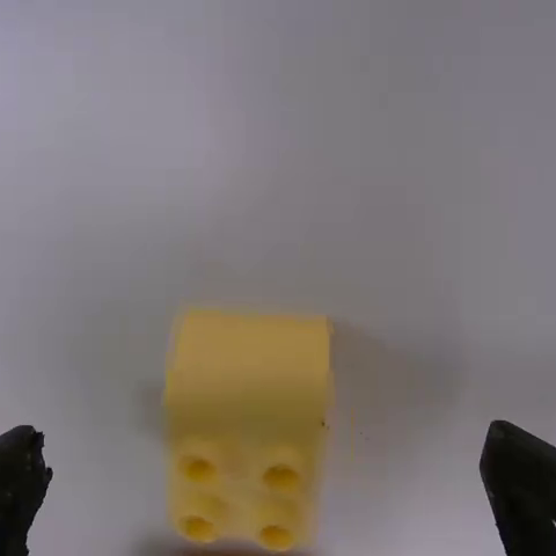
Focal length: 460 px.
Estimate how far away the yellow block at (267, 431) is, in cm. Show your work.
Physical size ≈ 3.0 cm
Edge pixels: (167, 425), (325, 435)
Apparent size = √((325 − 167)² + (435 − 425)²) = 158 px
Depth = focal length × physical size ÷ apparent size = 460 × 3.0 ÷ 158 = 8.7 cm
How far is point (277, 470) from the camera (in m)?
0.089
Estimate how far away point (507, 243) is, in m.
0.088
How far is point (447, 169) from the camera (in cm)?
8.3
